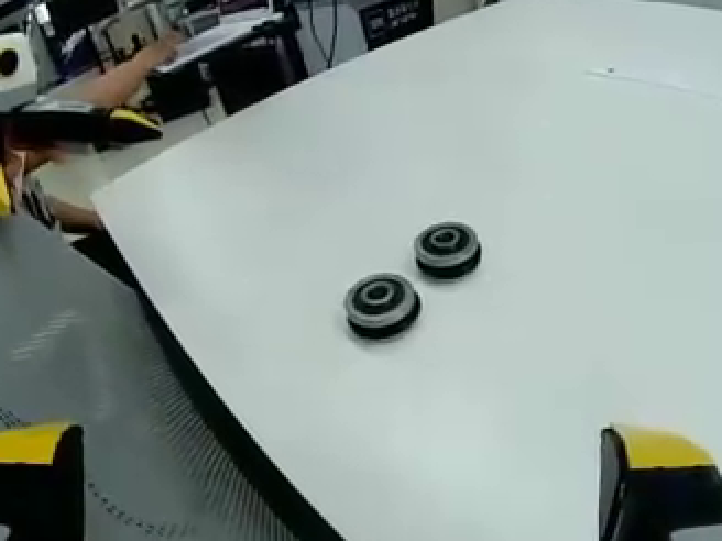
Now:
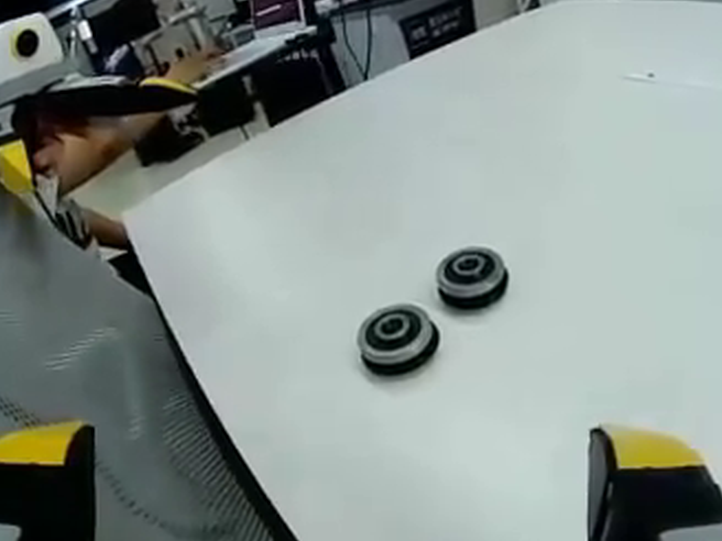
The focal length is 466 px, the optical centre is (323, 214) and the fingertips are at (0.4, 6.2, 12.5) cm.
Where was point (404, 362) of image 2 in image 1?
[388, 326]
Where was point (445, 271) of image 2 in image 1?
[423, 243]
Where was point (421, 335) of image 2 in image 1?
[404, 302]
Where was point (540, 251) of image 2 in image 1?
[511, 231]
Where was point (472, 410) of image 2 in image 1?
[455, 376]
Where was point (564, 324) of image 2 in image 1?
[536, 295]
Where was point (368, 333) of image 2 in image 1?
[355, 298]
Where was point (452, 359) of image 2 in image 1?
[432, 326]
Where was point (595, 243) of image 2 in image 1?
[562, 222]
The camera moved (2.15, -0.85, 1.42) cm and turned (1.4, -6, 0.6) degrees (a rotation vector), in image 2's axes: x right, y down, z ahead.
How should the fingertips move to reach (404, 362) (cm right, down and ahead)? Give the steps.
Same point in image 1: (388, 326)
Lens distortion: small
With the camera's turn undone = (388, 326) rotated by (-1.4, 6, -0.6) degrees = (441, 340)
Parallax in x = 441 - 404 = 37 px
Pixels from centre = 441 - 323 = 118 px
Depth = (focal length * move right - pixels from centre * move ahead) / parallax = (466 * 2.15 - 118 * 1.42) / 37 = (1001.9 - 167.56) / 37 = 834.34 / 37 = 22.5 cm
Right of the camera: about 4.1 cm
Down from the camera: about 7.5 cm
Offset = (right, down, depth) - fingertips = (4.1, 7.5, 22.5) - (0.4, 6.2, 12.5) = (3.7, 1.3, 10.0) cm
Between the fingers? no
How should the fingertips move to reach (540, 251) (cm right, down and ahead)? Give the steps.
Same point in image 1: (511, 231)
Lens distortion: too large to triangulate
Depth by eye: about 28.2 cm
Right of the camera: about 14.3 cm
Down from the camera: about 2.5 cm
Offset = (right, down, depth) - fingertips = (14.3, 2.5, 28.2) - (0.4, 6.2, 12.5) = (13.9, -3.7, 15.7) cm
Between the fingers? no
